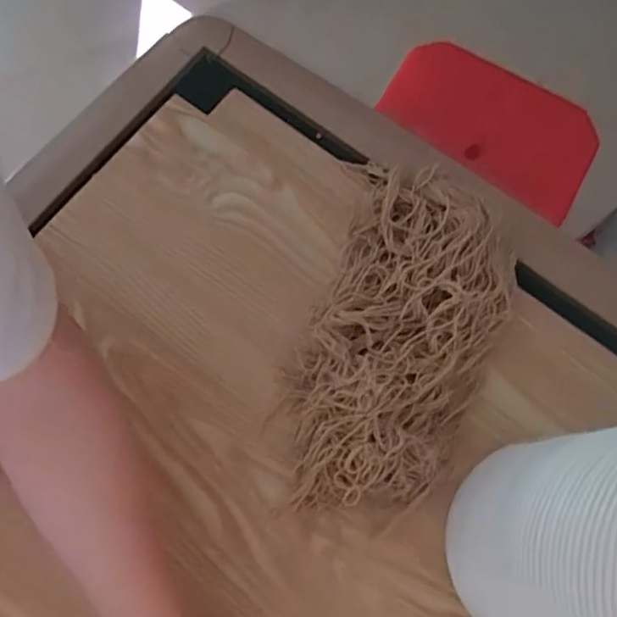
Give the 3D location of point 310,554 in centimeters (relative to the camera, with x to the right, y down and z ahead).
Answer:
(0.2, 19.9, 50.2)

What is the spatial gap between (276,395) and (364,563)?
15.2 cm

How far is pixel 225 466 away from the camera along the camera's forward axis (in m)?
0.519

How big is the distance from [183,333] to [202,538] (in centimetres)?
17.4

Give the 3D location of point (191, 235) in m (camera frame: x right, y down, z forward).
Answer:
(-0.109, -0.068, 0.576)

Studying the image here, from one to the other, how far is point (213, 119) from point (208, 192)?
0.078 m

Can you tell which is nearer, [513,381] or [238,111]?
[513,381]

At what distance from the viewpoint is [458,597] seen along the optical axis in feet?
1.631

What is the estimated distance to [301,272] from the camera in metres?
0.570

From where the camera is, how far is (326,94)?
24.69 inches

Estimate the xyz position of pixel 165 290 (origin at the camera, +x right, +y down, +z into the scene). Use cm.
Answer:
(-12.9, -1.6, 56.2)

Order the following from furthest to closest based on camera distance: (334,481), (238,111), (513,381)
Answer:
(238,111) → (513,381) → (334,481)

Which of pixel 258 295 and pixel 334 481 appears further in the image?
pixel 258 295

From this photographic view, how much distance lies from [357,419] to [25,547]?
0.285 meters

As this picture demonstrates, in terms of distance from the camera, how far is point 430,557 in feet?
1.641

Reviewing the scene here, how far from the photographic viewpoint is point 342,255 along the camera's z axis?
571 millimetres

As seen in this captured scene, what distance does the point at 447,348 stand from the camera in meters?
0.505

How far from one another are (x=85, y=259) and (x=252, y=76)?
25.2cm

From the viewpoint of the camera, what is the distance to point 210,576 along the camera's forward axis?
0.502 m

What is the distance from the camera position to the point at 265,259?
0.573m

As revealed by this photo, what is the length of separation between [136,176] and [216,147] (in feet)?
0.268

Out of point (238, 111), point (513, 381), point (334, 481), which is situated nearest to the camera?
point (334, 481)

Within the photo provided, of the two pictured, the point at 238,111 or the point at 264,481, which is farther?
the point at 238,111
